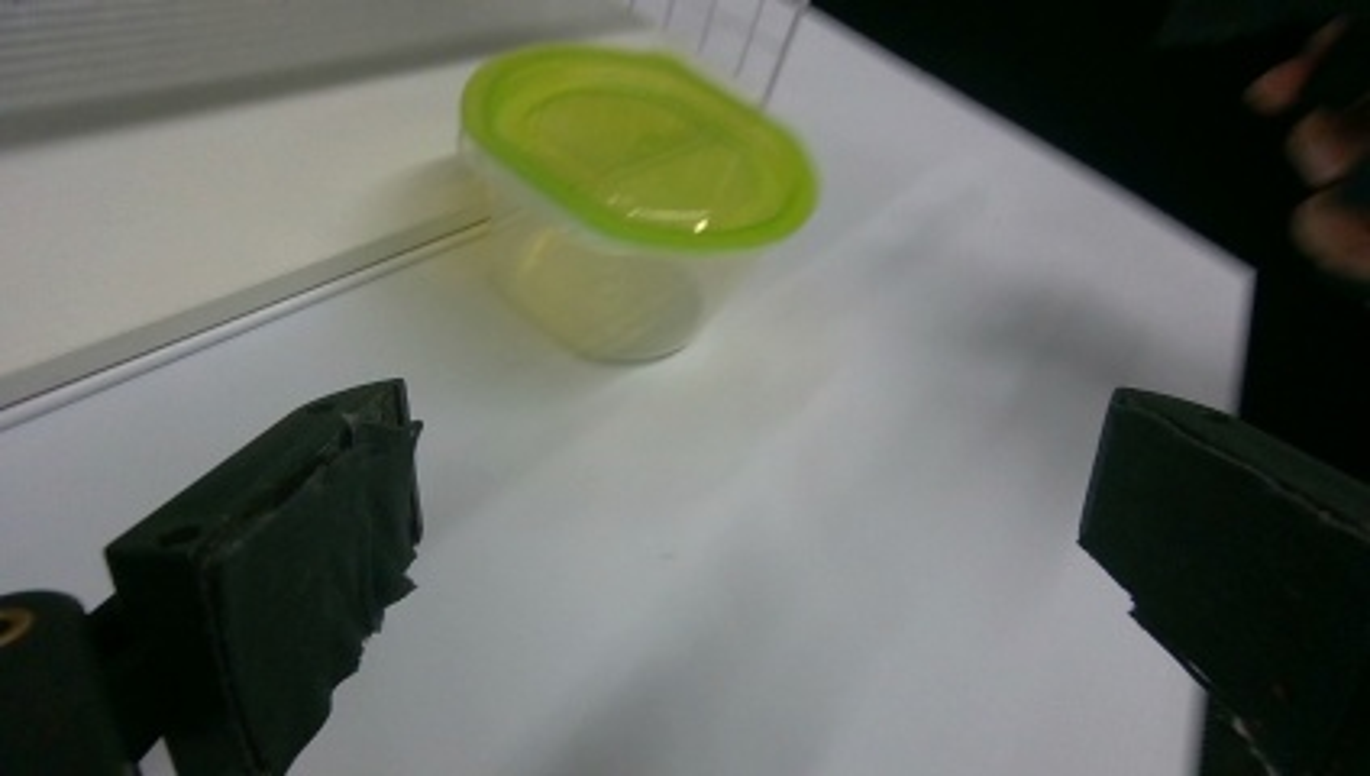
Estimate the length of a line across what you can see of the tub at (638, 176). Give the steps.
Real size ≈ 10.1 cm
Opposite edges: (501, 289), (706, 78)
Size in pixels = √((706 − 501)² + (289 − 78)²) = 294 px
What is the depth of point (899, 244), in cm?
33.7
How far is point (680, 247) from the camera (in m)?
0.177
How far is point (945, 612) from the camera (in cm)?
20.2
